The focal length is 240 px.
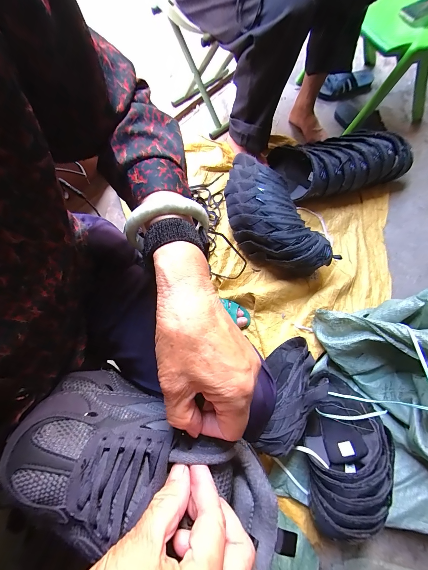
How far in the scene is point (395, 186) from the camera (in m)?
0.86

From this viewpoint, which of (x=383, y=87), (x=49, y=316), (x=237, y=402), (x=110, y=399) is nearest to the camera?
(x=237, y=402)

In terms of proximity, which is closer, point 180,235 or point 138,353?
point 180,235

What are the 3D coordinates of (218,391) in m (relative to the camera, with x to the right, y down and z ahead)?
(0.003, 0.073, 0.165)

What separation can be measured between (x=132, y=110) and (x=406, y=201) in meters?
0.99

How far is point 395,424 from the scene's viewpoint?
2.003 ft

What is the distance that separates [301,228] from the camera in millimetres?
652

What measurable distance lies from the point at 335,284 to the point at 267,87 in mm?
566

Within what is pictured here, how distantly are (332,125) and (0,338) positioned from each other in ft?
3.91

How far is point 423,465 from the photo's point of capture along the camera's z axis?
0.57 m

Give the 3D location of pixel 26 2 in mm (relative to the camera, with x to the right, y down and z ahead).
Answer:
(-111, -167, 144)

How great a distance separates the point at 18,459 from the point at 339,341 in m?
0.64

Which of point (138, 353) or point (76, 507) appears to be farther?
point (138, 353)

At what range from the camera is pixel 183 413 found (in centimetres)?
17.7

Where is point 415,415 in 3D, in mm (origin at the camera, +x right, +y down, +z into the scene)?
(484, 315, 583)

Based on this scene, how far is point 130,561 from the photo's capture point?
0.431 ft

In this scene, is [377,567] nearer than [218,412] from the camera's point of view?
No

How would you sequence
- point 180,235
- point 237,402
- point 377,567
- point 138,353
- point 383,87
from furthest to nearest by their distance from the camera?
point 383,87 → point 377,567 → point 138,353 → point 180,235 → point 237,402

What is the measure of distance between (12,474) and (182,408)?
149 millimetres

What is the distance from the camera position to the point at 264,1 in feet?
1.71

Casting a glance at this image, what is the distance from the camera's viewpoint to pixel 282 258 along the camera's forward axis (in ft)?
2.16

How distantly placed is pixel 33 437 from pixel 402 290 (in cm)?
91.3

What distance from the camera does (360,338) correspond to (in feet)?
1.98
